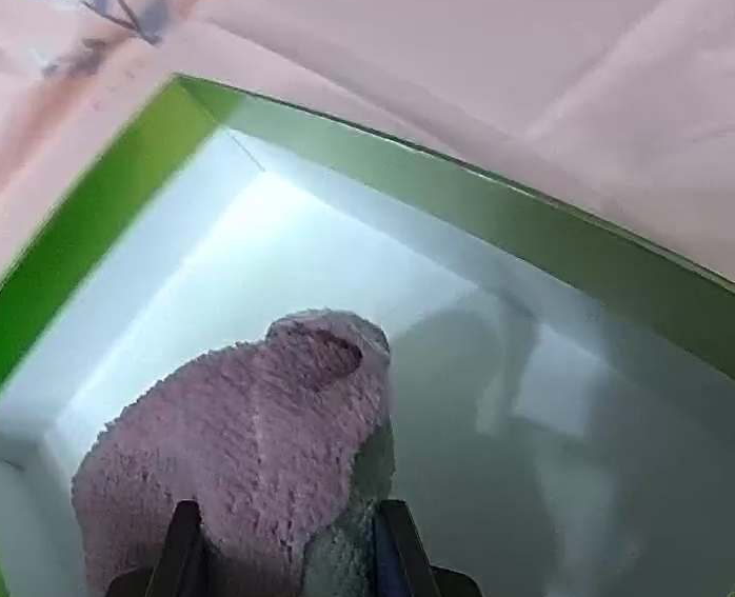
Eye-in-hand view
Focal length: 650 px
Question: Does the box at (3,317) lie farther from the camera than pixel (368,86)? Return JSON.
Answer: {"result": false}

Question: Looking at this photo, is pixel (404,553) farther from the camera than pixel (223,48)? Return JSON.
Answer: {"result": false}

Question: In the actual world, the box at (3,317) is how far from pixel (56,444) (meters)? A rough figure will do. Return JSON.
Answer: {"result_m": 0.07}

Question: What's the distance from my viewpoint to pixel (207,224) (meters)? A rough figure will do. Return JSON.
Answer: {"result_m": 0.29}

